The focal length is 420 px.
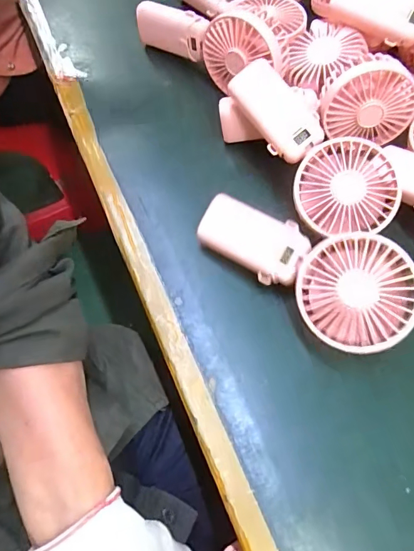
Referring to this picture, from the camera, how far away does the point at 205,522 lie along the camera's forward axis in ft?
1.354

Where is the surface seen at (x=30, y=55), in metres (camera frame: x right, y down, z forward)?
(-0.275, -0.348, 0.662)

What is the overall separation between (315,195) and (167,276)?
0.471 feet

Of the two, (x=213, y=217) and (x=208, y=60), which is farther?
(x=208, y=60)

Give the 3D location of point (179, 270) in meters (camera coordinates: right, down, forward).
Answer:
(-0.022, -0.006, 0.370)

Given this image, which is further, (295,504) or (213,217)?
(213,217)

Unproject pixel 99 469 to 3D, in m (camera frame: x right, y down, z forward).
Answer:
(-0.068, 0.124, 0.288)

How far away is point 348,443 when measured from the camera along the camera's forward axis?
0.316 meters

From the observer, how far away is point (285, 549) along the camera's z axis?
11.44 inches

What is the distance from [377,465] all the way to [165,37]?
0.467 metres

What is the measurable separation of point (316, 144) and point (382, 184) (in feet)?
0.214

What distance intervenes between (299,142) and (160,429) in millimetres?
300

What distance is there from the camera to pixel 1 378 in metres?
0.298

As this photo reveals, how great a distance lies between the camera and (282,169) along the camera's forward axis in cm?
42.4

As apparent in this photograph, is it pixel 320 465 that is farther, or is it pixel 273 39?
pixel 273 39

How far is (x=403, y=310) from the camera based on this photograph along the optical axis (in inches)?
11.64

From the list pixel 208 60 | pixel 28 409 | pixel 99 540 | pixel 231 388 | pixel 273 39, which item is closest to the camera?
pixel 99 540

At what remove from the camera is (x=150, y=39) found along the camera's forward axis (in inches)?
18.48

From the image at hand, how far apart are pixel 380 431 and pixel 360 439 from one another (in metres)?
0.017

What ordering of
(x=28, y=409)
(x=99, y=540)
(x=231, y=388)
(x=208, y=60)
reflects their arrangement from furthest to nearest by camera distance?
(x=208, y=60) → (x=231, y=388) → (x=28, y=409) → (x=99, y=540)

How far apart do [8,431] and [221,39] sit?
38.5 cm

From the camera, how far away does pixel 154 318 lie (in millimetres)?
358

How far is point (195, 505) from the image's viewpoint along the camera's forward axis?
1.372 ft
